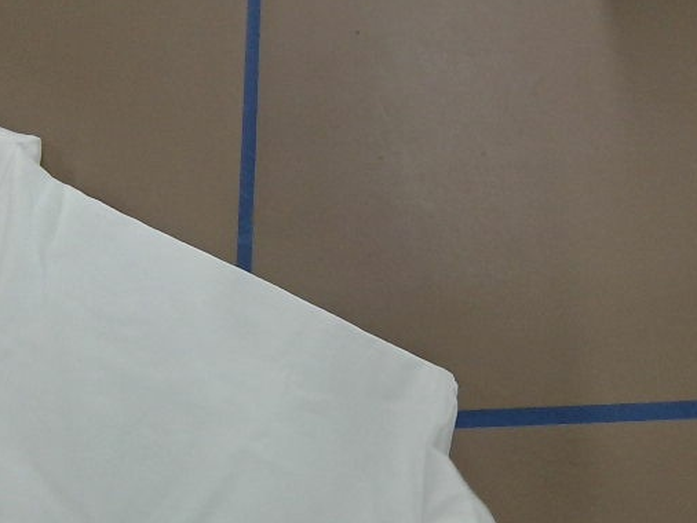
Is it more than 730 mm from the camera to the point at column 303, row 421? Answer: no
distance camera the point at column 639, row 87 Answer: 411 mm
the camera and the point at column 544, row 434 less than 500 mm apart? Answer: yes
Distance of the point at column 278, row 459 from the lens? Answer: 370 mm
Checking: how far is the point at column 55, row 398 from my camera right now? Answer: 396 mm
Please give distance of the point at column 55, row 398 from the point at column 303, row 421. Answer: 154 mm
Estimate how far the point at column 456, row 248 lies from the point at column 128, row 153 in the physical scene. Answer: 232 mm
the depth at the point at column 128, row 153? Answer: 440 mm
